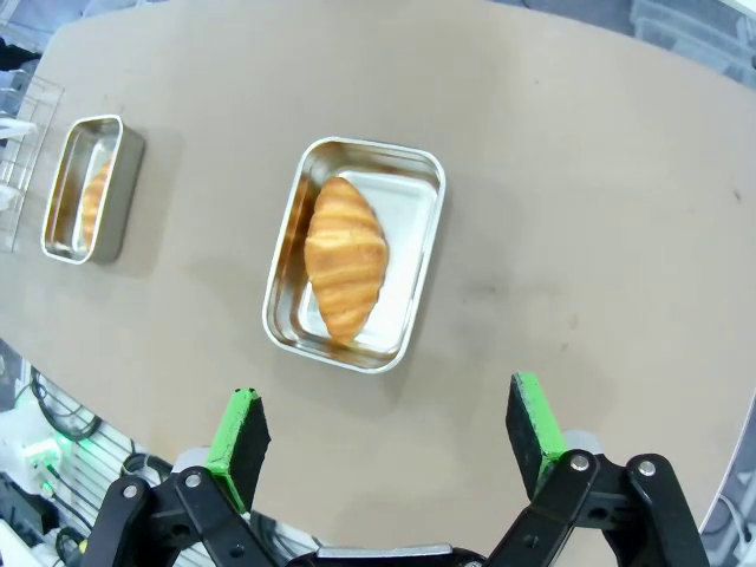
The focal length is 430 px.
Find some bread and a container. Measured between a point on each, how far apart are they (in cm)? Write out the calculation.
Bread: at (345, 245), depth ~ 34.9 cm
Container: at (98, 141), depth ~ 48.2 cm
Offset in the image plane ~ 39.9 cm
Depth offset = 48.2 - 34.9 = 13.3 cm
Total distance = sqrt(offset in the image plane**2 + depth offset**2) = sqrt(39.9**2 + 13.3**2) = 42.1 cm
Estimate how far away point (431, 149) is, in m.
0.39
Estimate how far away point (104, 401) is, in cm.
46.7
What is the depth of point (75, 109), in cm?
51.5
